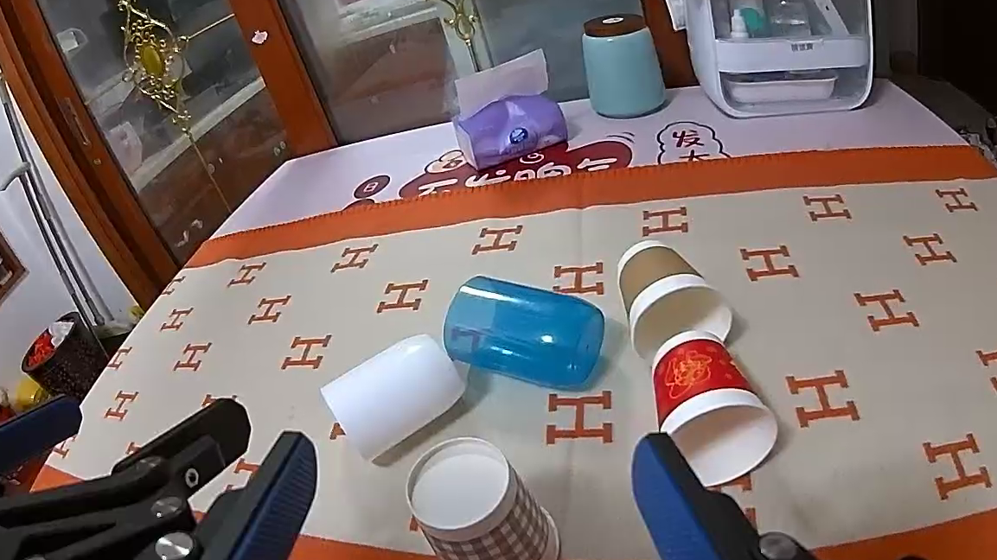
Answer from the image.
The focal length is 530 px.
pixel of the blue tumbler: (523, 333)
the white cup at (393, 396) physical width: 62 millimetres
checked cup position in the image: (482, 516)
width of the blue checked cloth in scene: Can't see any blue checked cloth
